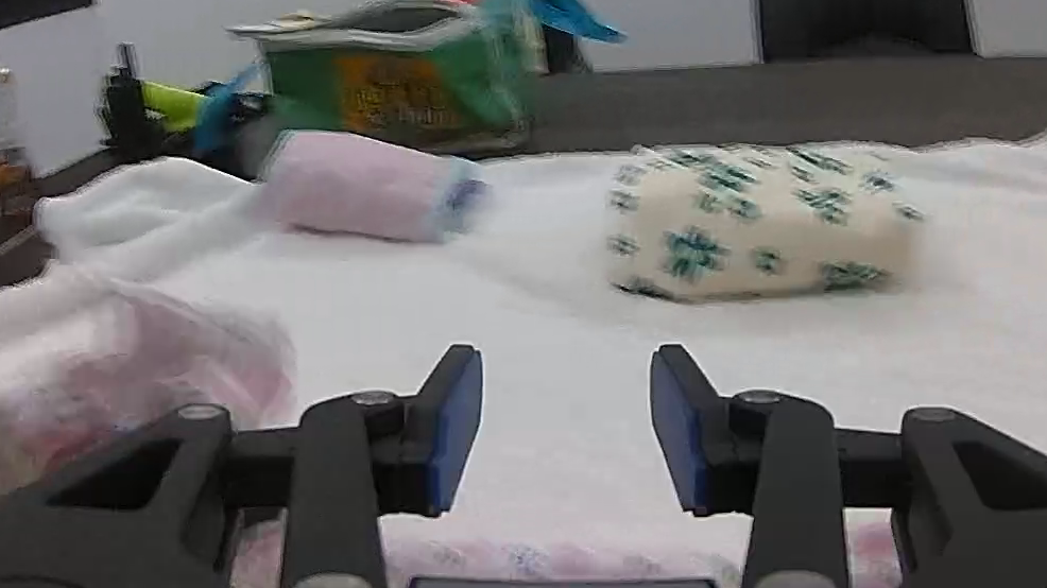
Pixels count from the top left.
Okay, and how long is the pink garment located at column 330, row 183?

About 17.2 cm

